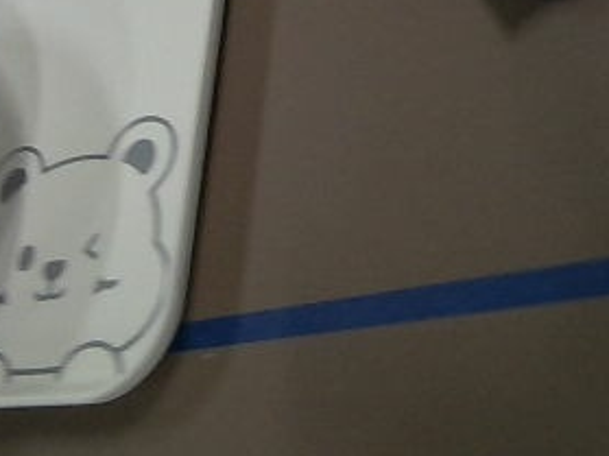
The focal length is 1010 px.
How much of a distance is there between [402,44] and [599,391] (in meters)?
0.13

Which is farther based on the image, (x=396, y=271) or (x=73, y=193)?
(x=73, y=193)

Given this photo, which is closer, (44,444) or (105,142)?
(44,444)

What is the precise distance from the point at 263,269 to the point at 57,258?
9.7 cm

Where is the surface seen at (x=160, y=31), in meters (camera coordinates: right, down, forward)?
(-0.059, -0.080, 0.402)

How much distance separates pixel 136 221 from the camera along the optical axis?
0.38 meters

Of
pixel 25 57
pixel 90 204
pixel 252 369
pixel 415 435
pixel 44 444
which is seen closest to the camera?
pixel 415 435

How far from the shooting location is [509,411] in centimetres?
27.9

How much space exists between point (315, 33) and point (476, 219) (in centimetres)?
10.0

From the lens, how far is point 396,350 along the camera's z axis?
0.30 meters

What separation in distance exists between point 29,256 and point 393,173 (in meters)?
0.16

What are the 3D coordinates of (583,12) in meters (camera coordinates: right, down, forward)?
(0.085, -0.065, 0.303)

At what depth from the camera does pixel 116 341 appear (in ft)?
1.18

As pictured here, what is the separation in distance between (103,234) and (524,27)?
0.17m

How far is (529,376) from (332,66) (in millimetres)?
129

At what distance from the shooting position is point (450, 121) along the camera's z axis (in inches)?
12.46

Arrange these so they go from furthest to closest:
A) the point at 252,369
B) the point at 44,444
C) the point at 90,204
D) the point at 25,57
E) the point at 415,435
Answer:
the point at 25,57 → the point at 90,204 → the point at 44,444 → the point at 252,369 → the point at 415,435

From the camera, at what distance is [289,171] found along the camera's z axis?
34.6 cm

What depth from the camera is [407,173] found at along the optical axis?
31.9 cm

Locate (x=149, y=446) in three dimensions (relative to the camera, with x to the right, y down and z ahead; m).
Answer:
(-0.051, 0.071, 0.341)

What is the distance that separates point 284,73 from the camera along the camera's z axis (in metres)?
0.36

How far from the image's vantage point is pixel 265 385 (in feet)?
1.06
